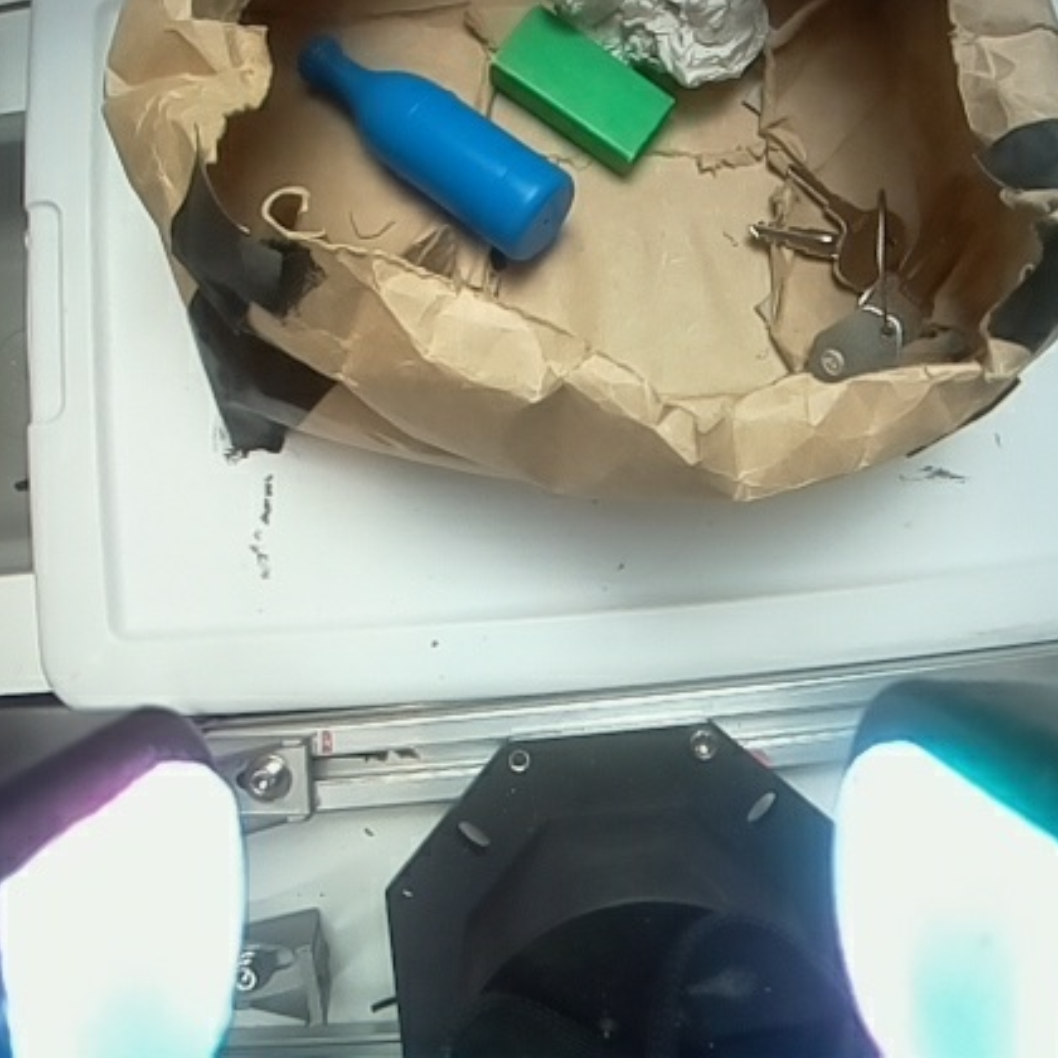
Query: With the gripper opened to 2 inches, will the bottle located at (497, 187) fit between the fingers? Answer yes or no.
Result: Yes.
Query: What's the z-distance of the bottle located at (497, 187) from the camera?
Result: ~0.260 metres.
